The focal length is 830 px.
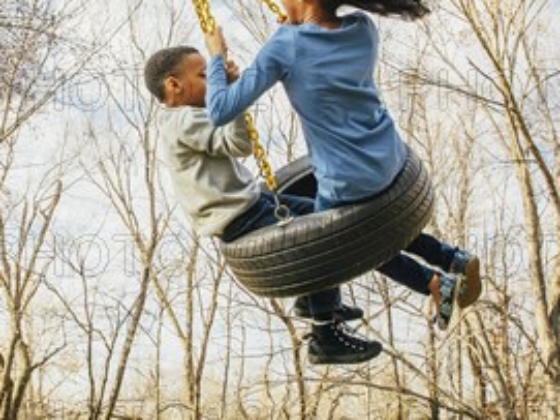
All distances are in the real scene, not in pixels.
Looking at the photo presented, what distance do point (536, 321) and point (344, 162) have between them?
11065 mm

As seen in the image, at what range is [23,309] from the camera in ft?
51.0

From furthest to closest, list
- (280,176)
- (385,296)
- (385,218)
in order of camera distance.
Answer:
(385,296) → (280,176) → (385,218)

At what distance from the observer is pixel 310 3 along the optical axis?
285cm

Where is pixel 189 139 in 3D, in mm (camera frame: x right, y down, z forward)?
(-346, -268, 3122)

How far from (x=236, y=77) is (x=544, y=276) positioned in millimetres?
11046

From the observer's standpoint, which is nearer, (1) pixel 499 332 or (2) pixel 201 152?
(2) pixel 201 152

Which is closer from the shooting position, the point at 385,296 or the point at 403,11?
the point at 403,11

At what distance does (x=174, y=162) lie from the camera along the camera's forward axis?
322 centimetres

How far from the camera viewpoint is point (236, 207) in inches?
124

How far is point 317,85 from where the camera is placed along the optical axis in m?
2.76

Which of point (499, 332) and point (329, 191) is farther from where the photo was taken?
point (499, 332)

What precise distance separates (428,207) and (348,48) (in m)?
0.63

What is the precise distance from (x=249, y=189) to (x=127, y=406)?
2366 cm

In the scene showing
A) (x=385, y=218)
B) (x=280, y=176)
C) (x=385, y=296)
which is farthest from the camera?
(x=385, y=296)

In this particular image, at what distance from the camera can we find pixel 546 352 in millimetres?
13025

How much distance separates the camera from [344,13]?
3.02m

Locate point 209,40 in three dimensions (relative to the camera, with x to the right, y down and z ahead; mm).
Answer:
(-246, -595, 2862)

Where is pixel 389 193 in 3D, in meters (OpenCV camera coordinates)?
(0.36, -0.06, 2.82)

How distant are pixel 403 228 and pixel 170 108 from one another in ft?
3.44

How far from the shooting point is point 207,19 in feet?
9.90

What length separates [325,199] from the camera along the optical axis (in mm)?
2930

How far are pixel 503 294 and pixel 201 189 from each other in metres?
10.8
